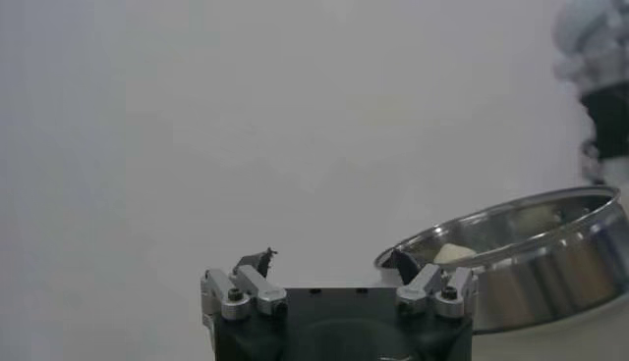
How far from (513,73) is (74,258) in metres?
1.077

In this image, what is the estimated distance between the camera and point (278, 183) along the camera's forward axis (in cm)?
73.8

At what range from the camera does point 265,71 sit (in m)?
0.749

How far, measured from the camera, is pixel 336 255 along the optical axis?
0.738m

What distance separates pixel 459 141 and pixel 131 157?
74.9 centimetres

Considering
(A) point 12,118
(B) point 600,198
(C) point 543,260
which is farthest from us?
(A) point 12,118

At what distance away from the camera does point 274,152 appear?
2.434 ft

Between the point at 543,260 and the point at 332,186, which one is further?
the point at 332,186

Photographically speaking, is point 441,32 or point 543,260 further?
point 441,32

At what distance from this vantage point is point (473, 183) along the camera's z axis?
76.4 cm

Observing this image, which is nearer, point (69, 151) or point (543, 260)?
point (543, 260)

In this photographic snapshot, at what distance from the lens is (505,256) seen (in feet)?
0.913

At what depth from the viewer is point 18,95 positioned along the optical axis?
680mm

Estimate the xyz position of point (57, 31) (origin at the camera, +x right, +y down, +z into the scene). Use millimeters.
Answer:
(-568, -330, 703)

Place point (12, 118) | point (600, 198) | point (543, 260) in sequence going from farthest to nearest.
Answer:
point (12, 118) → point (600, 198) → point (543, 260)

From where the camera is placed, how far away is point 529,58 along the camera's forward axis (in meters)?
0.773

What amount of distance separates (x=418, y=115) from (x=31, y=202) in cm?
86.6

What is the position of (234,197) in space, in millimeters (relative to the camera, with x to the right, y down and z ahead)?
(-183, 35, 724)

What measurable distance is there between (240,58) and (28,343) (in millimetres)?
762

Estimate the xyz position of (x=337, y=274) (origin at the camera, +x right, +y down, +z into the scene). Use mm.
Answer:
(49, 210, 735)

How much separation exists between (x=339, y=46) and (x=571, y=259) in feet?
2.103

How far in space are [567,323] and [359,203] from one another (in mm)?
501

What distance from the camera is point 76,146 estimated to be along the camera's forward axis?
2.272ft
